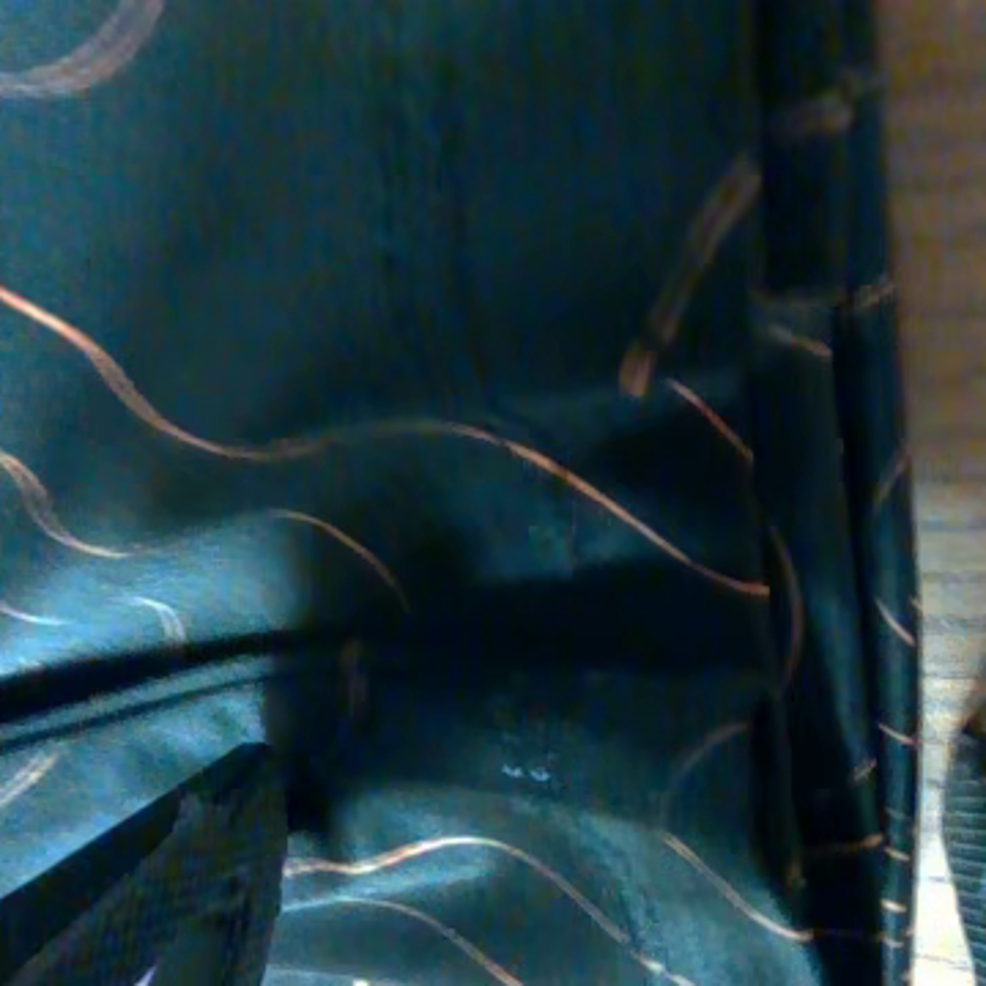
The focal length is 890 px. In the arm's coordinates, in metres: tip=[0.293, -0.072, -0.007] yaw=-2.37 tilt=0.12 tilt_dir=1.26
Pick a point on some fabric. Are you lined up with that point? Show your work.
Fabric: at (316, 313)
Going straight down, the gripper lands at: (606, 815)
Error right in the picture ≈ -0.023 m
Error up in the picture ≈ 0.054 m
Picture right, in the arm's axes = (cos(yaw), sin(yaw)) = (cos(-2.37), sin(-2.37)) = (-0.717, -0.697)
Picture up, in the arm's axes = (-sin(yaw), cos(yaw)) = (0.697, -0.717)
Move = error right * picture right + error up * picture up = -0.023 * (-0.717, -0.697) + 0.054 * (0.697, -0.717) = (0.054, -0.023) m
Target = tip + move = (0.293, -0.072) + (0.054, -0.023) = (0.347, -0.095) m
Length of the move = sqrt(0.054^2 + (-0.023)^2) = 0.059 m
Lined up (within 0.02 m)? 0.059 >= 0.02, so no
